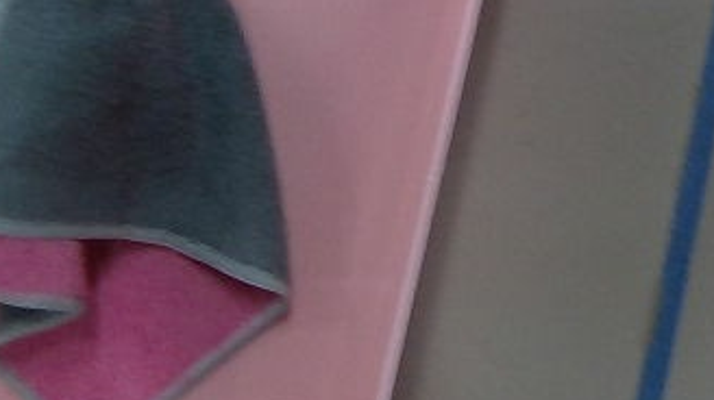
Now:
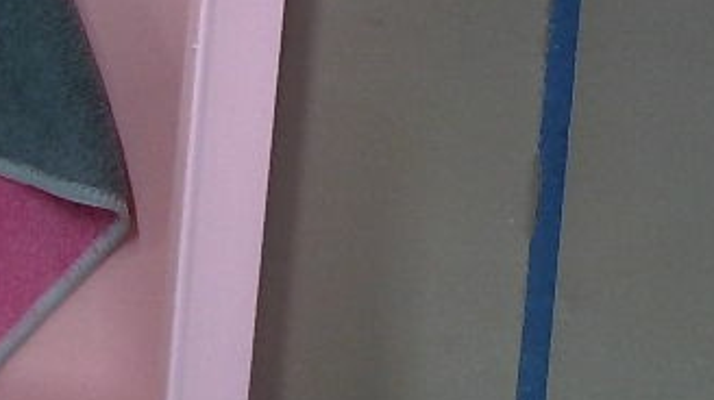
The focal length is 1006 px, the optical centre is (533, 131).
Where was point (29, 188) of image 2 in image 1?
[200, 263]
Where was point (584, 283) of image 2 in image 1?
[693, 399]
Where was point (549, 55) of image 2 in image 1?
[682, 190]
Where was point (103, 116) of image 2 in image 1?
[278, 206]
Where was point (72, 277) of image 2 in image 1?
[227, 348]
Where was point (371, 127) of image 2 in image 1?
[515, 238]
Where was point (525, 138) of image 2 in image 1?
[653, 262]
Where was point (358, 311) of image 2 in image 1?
out of view
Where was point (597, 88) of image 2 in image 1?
out of view
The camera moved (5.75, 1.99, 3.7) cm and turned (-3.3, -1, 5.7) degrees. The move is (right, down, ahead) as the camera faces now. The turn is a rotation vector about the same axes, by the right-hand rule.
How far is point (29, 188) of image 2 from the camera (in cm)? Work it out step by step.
Same point in image 1: (200, 263)
Lens distortion: small
Corrected for the turn = (200, 263) rotated by (3.3, 1, -5.7) degrees = (233, 235)
Parallax in x = 233 − 29 = 204 px
Pixels from centre = 233 − 533 = -300 px
Depth = (focal length × move right − pixels from centre × move ahead) ÷ parallax = (1006 × 5.75 − (-300) × 3.7) ÷ 204 = (5784.5 − (-1110)) ÷ 204 = 6894.5 ÷ 204 = 33.8 cm
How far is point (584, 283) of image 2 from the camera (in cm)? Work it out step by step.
Same point in image 1: (693, 399)
Lens distortion: small
Corrected for the turn = (693, 399) rotated by (3.3, 1, -5.7) degrees = (732, 321)
Parallax in x = 732 − 584 = 148 px
Pixels from centre = 732 − 533 = 199 px
Depth = (focal length × move right − pixels from centre × move ahead) ÷ parallax = (1006 × 5.75 − 199 × 3.7) ÷ 148 = (5784.5 − 736.3) ÷ 148 = 5048.2 ÷ 148 = 34.1 cm
